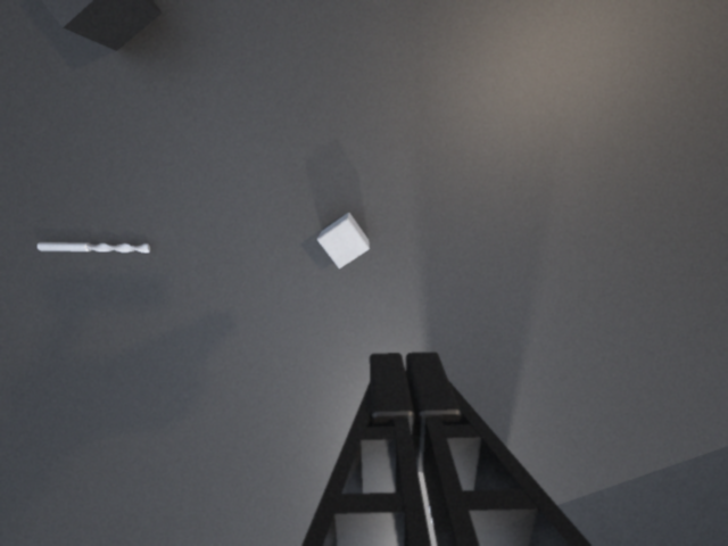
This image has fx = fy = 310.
Q1. Depth reading at the cube near 344,240? I need it in millimetres.
A1. Depth: 235 mm.

Q2. Depth reading at the point at 625,166? I need it in millimetres.
A2. Depth: 245 mm.

Q3. Depth reading at the point at 205,498? I need it in millimetres.
A3. Depth: 372 mm.

Q4. Depth reading at the point at 612,520? I need it in millimetres.
A4. Depth: 1679 mm.

Q5. Depth reading at the point at 233,139? I need it in millimetres.
A5. Depth: 236 mm.

Q6. Depth reading at the point at 704,170? I need it in millimetres.
A6. Depth: 247 mm.

